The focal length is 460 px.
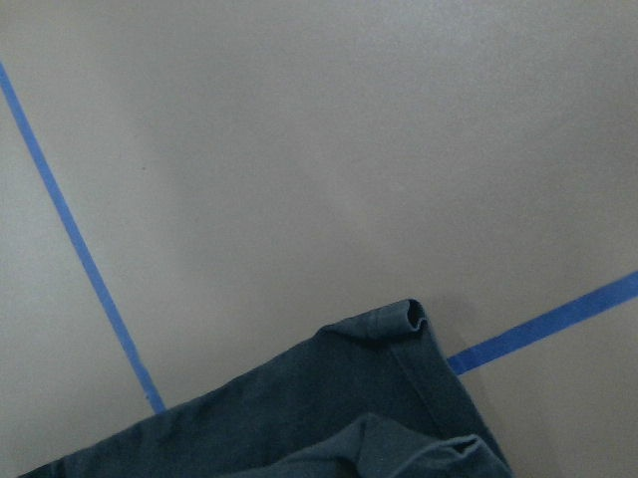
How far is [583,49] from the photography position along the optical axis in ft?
0.654

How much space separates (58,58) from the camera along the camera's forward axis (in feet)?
1.019

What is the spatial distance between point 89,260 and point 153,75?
0.130 meters

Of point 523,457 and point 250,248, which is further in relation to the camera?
point 250,248

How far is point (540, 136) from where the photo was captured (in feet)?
0.680

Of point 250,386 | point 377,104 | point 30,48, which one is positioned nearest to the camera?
point 377,104

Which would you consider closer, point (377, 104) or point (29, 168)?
point (377, 104)

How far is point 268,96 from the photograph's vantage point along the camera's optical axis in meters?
0.255

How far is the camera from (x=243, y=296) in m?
0.268

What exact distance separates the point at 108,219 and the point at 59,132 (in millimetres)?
72

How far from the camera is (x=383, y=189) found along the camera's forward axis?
235mm

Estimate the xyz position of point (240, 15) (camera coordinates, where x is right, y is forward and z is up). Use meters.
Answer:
(-0.045, 0.259, 0.125)

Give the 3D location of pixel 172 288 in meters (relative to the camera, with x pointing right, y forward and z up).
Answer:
(-0.091, 0.286, -0.032)

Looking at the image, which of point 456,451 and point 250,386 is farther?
point 250,386

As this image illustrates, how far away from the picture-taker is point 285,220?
10.07 inches

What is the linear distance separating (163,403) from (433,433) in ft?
0.553

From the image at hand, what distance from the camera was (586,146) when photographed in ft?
0.659

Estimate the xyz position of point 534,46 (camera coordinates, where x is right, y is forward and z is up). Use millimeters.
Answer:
(96, 206, 86)

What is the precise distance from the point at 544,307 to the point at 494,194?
56 millimetres

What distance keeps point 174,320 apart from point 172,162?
97mm

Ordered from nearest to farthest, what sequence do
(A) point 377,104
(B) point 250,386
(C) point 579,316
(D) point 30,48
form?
(C) point 579,316 < (A) point 377,104 < (B) point 250,386 < (D) point 30,48

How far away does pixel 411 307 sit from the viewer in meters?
0.228

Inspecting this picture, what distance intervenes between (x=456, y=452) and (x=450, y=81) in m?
0.173
